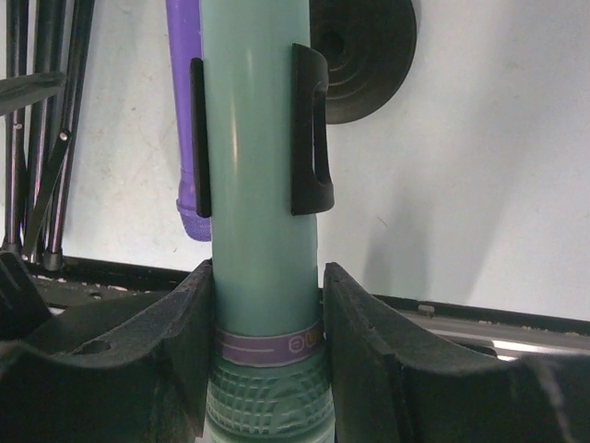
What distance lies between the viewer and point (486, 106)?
0.952ft

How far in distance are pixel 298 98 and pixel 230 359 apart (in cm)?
7.8

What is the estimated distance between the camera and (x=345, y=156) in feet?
1.07

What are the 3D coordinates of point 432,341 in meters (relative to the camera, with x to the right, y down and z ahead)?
(0.027, 0.024, 0.079)

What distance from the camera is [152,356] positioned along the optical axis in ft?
0.22

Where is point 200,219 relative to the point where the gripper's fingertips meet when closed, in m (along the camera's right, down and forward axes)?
(-0.068, -0.019, 0.170)

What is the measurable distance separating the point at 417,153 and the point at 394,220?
0.06 meters

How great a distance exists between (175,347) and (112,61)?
315 mm

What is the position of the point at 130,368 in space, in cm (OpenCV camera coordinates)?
(-2.4, 2.1, 5.6)

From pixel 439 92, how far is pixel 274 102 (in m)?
0.22

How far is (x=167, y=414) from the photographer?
76mm

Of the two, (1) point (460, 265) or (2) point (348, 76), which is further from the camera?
(1) point (460, 265)

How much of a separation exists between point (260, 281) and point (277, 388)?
0.100ft

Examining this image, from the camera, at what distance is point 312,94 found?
11.3 cm

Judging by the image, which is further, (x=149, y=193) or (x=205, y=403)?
(x=149, y=193)

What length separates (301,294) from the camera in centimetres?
11.8

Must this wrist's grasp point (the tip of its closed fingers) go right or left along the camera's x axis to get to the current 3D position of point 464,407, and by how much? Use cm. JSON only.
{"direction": "right", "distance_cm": 3.0}

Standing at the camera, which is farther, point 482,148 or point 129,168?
point 129,168

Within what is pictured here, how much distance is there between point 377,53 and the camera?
0.895ft

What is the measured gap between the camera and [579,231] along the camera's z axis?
1.052ft

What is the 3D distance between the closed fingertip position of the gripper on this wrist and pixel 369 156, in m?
0.20

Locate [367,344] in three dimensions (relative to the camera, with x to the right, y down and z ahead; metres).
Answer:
(0.015, 0.025, 0.083)

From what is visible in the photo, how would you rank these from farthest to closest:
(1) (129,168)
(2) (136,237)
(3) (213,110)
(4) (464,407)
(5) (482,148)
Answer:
(2) (136,237), (1) (129,168), (5) (482,148), (3) (213,110), (4) (464,407)

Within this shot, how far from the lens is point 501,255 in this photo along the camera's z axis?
13.47 inches

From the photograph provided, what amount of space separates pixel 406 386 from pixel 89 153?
0.38 m

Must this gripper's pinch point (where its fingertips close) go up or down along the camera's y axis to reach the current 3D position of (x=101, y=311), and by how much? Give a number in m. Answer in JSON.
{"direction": "down", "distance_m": 0.023}

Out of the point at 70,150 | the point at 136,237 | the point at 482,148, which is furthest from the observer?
the point at 136,237
